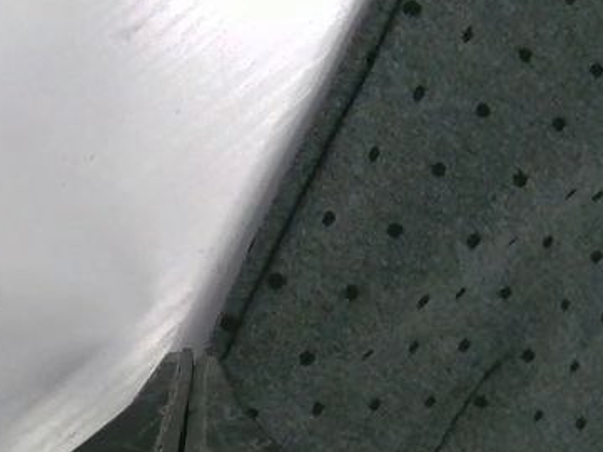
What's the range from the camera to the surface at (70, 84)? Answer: 150 millimetres.
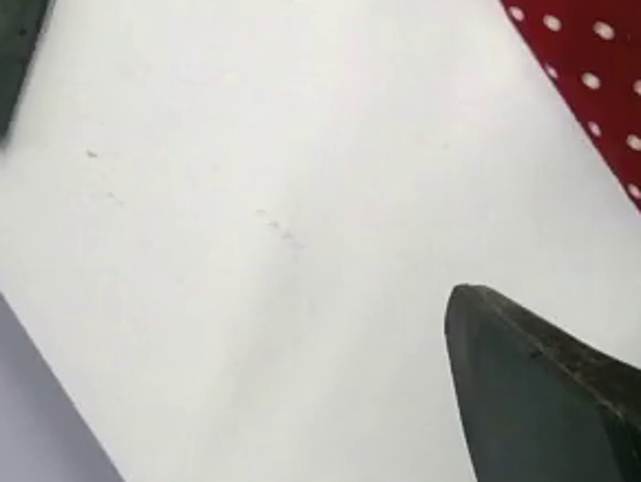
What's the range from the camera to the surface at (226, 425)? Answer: 382 millimetres.
